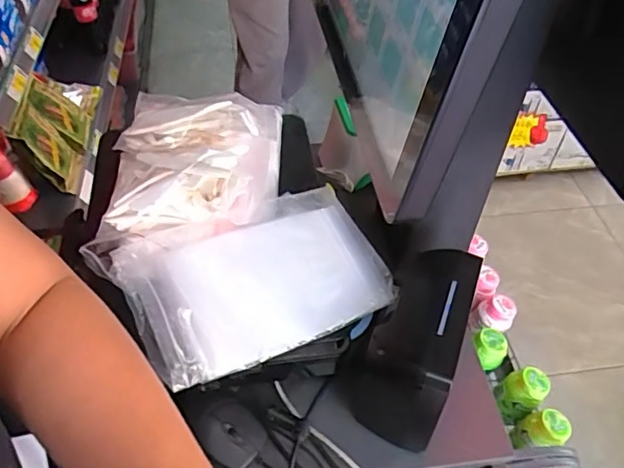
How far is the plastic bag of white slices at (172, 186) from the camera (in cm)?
63.2
